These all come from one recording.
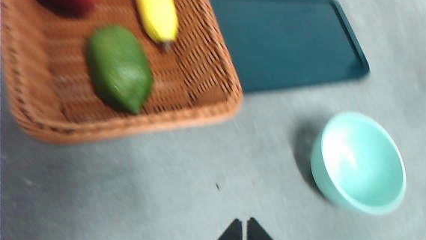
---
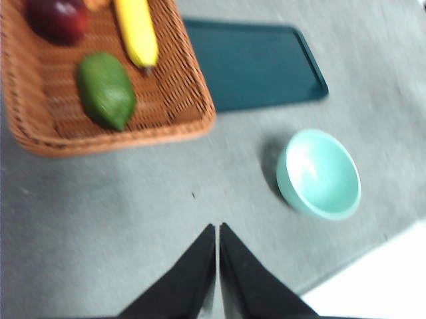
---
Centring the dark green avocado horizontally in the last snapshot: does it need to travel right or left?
right

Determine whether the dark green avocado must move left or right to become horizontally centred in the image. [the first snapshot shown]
right

